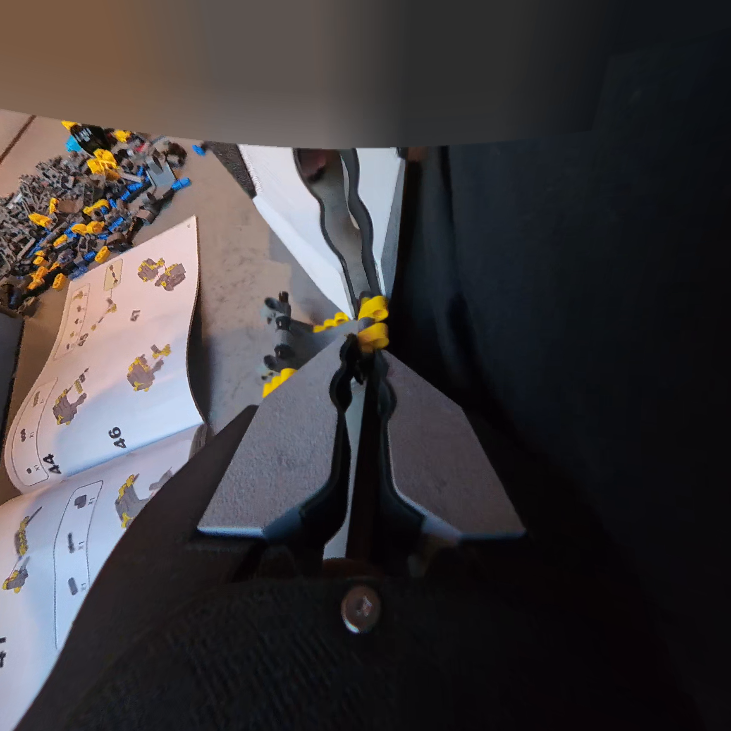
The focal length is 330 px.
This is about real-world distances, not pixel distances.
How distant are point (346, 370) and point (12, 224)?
450 millimetres

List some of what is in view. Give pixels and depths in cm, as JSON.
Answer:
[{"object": "small yellow-and-grey assembly", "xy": [372, 323], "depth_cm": 14.3}, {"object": "open instruction booklet", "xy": [132, 345], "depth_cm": 21.2}, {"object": "tabletop", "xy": [235, 255], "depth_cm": 23.3}]

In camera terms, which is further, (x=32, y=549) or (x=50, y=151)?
(x=50, y=151)

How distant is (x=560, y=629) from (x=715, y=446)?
4.6 cm

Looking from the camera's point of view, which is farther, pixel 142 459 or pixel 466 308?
pixel 142 459

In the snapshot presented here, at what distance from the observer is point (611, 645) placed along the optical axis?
48 millimetres

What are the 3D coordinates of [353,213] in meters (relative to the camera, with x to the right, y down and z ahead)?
(-0.006, -0.068, 0.152)

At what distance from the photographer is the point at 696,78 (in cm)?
6.7

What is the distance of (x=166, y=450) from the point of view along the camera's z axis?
0.548ft

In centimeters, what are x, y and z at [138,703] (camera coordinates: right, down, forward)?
(-2.8, 4.2, 4.0)

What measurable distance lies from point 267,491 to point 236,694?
3.4cm

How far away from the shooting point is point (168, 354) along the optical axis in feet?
0.63

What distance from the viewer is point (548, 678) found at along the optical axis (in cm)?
4.2

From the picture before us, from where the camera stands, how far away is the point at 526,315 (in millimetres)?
100

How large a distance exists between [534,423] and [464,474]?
0.04 m

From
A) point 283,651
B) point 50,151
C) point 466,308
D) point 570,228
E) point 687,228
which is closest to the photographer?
point 283,651

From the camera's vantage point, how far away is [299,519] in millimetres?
66

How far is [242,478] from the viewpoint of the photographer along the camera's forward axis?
0.07 metres
